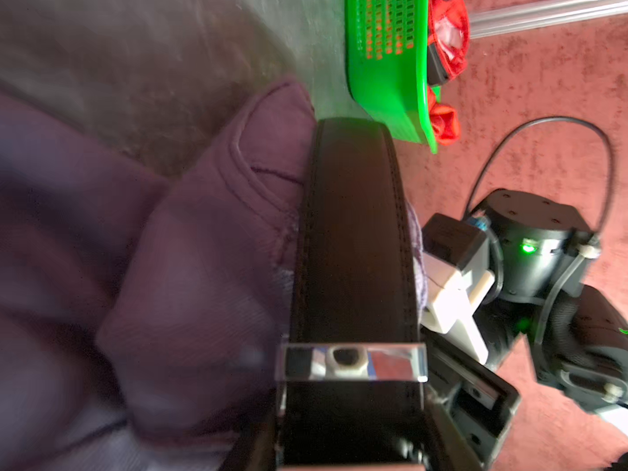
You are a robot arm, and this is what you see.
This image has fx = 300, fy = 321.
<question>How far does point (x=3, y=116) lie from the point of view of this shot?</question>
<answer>Somewhere near 9.4 cm.</answer>
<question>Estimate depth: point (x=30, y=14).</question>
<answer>About 10.0 cm.</answer>
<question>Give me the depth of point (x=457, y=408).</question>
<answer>18.5 cm from the camera.</answer>
